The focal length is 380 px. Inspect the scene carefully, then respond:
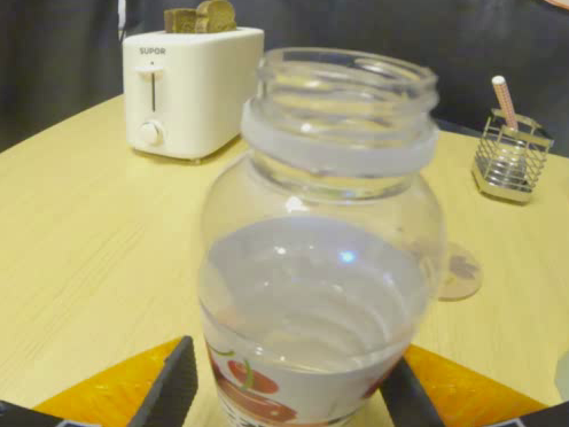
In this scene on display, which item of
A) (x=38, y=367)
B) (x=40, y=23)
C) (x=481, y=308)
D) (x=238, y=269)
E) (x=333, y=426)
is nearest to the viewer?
(x=238, y=269)

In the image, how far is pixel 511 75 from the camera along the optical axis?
61.9 cm

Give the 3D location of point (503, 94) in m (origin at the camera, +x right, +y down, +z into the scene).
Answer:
(0.228, -0.141, 0.327)

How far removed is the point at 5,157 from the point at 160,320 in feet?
1.32

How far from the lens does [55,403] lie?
0.08m

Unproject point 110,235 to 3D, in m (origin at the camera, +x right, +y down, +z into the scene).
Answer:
(-0.145, 0.022, 0.290)

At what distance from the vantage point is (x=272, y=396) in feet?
0.30

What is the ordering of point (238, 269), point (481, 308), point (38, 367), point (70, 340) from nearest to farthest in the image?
point (238, 269) → point (38, 367) → point (70, 340) → point (481, 308)

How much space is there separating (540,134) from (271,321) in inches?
17.33

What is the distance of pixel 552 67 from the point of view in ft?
1.90

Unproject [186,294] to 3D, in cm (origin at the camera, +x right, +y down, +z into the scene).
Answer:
(-6.5, 6.2, 23.9)

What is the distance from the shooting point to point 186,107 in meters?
0.36

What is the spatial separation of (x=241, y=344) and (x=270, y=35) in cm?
76.4

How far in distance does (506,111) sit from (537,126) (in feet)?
0.29

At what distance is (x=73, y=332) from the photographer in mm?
195

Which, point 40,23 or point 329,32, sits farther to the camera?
point 329,32

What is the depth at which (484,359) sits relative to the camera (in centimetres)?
19.7

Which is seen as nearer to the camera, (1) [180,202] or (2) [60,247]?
(2) [60,247]

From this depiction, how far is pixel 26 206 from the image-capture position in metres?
0.32

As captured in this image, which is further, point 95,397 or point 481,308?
point 481,308

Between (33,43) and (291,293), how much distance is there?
28.67 inches

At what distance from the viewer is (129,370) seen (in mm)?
110

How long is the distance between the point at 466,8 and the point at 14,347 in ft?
2.82
